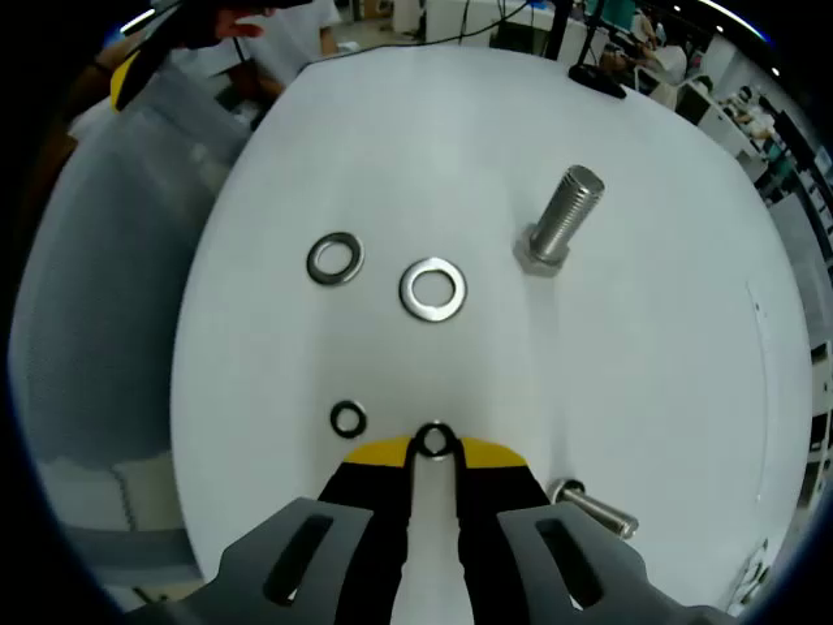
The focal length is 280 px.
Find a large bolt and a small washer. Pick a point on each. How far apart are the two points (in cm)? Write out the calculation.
Large bolt: pixel (542, 248), depth ≈ 13.6 cm
Small washer: pixel (430, 313), depth ≈ 14.0 cm
Gap in the image plane ≈ 6.9 cm
Depth gap = 14.0 - 13.6 = 0.4 cm
Distance = √(gap in the image plane² + depth gap²) = √(6.9² + 0.4²) = 6.9 cm
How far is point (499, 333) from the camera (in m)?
0.14
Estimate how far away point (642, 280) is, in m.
0.15
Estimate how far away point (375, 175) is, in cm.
17.3
